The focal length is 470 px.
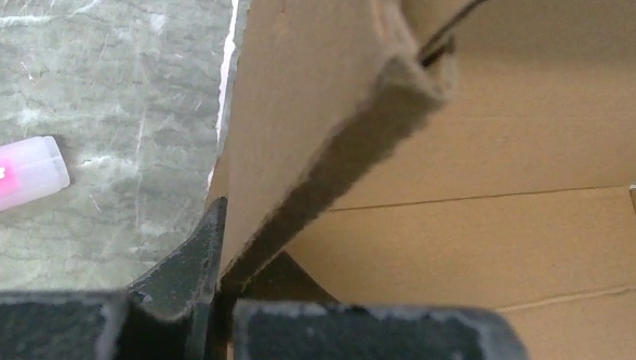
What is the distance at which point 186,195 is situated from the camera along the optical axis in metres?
0.21

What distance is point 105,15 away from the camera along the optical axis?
8.00 inches

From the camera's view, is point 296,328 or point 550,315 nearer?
point 296,328

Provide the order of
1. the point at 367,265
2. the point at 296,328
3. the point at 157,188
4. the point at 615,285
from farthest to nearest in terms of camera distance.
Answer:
1. the point at 615,285
2. the point at 367,265
3. the point at 157,188
4. the point at 296,328

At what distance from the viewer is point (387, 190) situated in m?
0.22

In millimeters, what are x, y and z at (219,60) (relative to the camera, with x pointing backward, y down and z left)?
(-229, -61, 50)

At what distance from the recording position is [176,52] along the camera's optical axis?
217mm

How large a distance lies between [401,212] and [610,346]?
0.465 feet

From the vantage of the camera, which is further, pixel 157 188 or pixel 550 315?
pixel 550 315

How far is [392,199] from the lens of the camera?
0.739 ft

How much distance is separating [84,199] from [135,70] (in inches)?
2.51

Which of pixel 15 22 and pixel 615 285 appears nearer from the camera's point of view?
pixel 15 22

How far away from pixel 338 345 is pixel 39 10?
217 mm

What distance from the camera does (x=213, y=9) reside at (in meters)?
0.23

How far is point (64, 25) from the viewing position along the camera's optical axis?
0.19 metres

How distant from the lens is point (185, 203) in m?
0.20

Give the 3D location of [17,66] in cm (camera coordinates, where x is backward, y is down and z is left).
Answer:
(-18.0, -4.8, 12.6)

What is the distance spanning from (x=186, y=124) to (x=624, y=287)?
0.25 meters

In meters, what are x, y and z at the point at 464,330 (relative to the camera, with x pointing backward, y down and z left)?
(-0.035, 0.011, -0.010)

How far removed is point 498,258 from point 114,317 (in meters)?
0.24

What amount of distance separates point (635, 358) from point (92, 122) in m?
0.31

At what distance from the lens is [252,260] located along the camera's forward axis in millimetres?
79

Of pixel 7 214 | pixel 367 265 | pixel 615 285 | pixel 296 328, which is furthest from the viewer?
pixel 615 285
